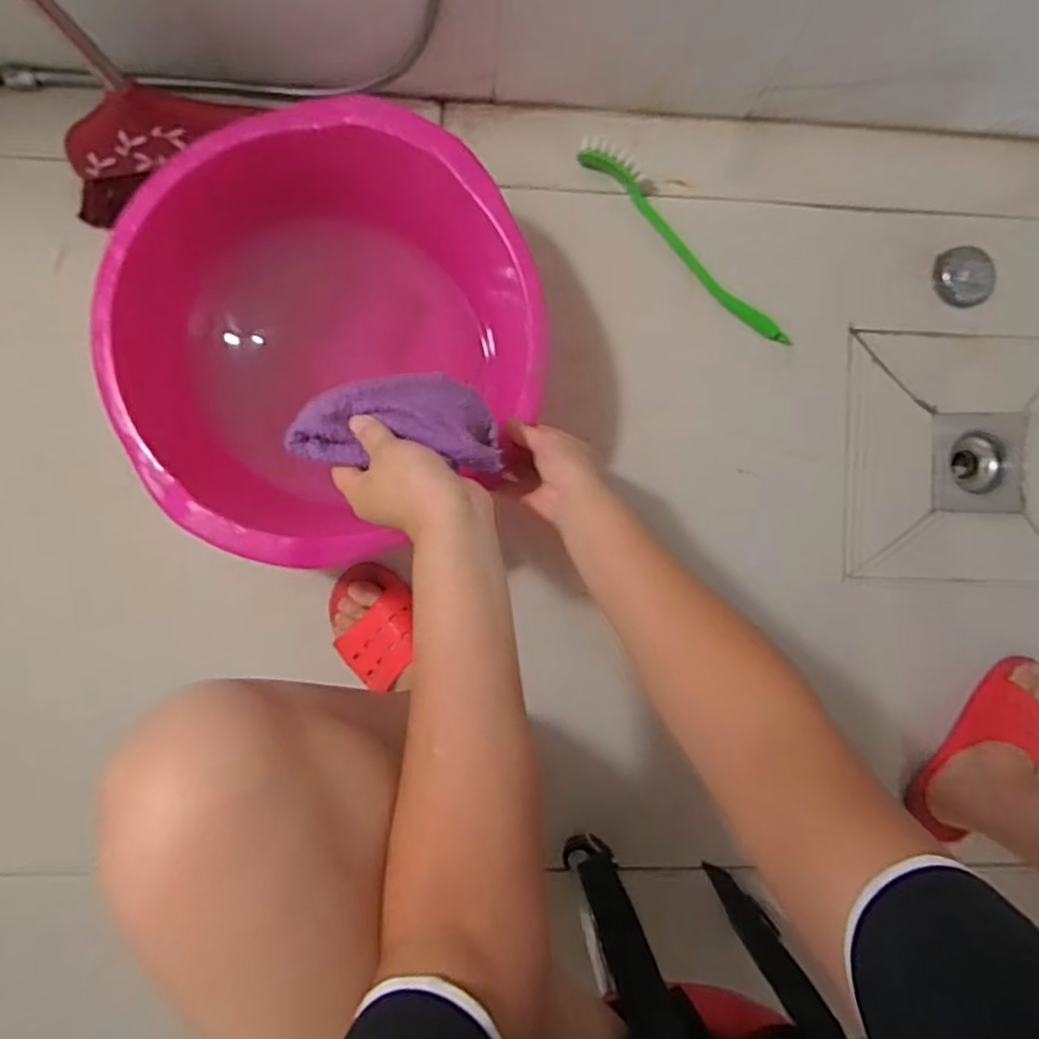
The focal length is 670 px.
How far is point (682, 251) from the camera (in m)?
0.805
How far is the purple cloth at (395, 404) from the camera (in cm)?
49.4
